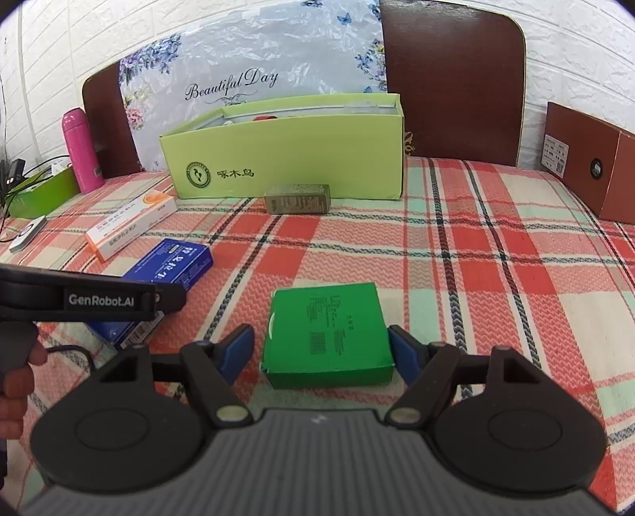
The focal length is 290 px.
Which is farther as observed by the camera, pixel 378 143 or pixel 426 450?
pixel 378 143

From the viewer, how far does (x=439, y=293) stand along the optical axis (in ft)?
0.615

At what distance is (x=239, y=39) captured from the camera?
0.343 meters

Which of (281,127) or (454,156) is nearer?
(281,127)

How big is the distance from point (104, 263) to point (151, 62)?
37.9 cm

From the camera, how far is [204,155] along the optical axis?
30.0 centimetres

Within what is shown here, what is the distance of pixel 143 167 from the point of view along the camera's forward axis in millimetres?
515

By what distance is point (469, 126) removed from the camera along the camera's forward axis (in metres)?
0.354

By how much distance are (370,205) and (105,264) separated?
0.284 metres

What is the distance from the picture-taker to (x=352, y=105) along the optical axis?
36.9cm

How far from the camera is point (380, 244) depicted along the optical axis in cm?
23.8

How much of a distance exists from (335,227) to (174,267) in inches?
5.49

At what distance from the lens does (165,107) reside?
0.427 m

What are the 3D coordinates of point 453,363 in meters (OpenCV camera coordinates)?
(0.041, 0.032, 0.079)

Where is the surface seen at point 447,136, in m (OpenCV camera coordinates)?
(0.188, -0.174, 0.373)

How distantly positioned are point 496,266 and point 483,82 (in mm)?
290

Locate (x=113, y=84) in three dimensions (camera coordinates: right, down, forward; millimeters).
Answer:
(-411, -347, 409)

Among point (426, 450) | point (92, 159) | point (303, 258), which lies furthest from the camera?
point (92, 159)

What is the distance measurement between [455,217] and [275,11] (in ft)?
1.222

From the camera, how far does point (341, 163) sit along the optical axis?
0.272 metres

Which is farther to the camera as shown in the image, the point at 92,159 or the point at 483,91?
the point at 92,159

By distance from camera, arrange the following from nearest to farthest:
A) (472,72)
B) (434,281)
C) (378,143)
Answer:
1. (434,281)
2. (378,143)
3. (472,72)

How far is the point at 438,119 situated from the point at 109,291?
0.424 m
